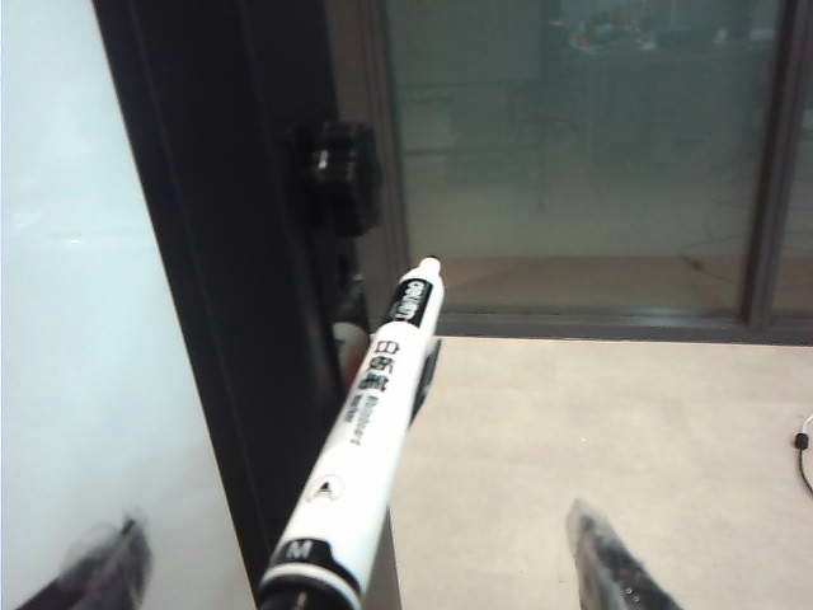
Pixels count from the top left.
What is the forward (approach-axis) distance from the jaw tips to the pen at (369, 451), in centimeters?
Approximately 2.0 centimeters.

